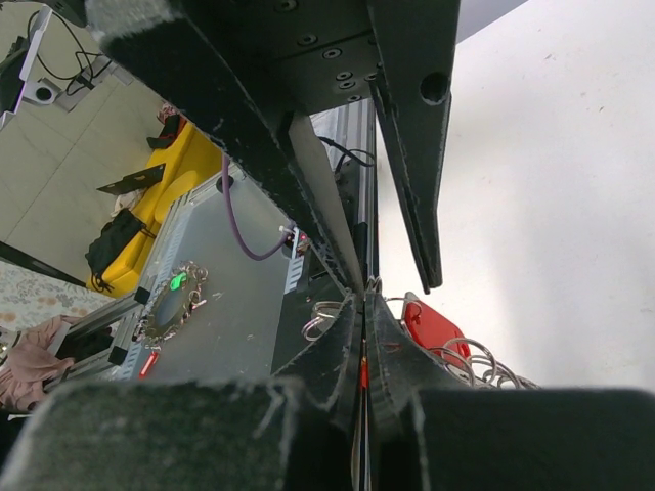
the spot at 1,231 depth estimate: 2425 millimeters.
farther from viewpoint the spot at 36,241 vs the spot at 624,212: The spot at 36,241.
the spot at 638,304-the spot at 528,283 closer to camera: The spot at 638,304.
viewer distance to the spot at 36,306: 2360 millimeters.
